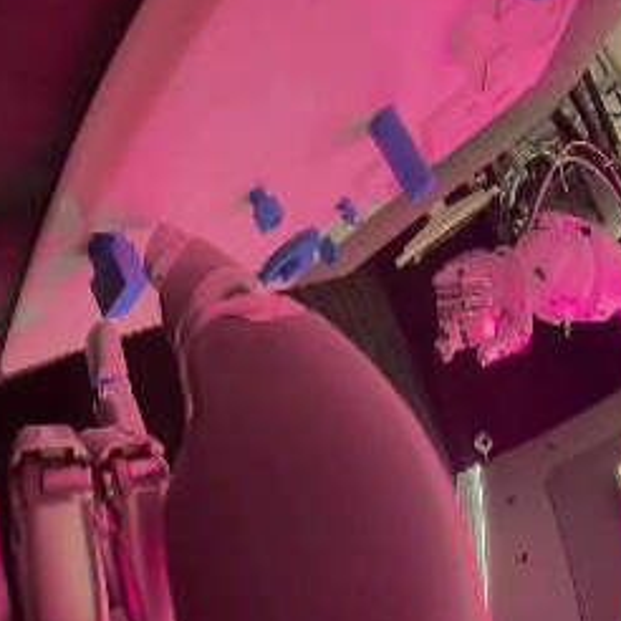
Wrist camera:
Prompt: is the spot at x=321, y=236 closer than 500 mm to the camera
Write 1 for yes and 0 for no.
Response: 1

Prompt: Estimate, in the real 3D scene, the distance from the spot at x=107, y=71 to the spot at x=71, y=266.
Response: 73 mm

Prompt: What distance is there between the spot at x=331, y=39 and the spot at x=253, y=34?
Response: 31 mm

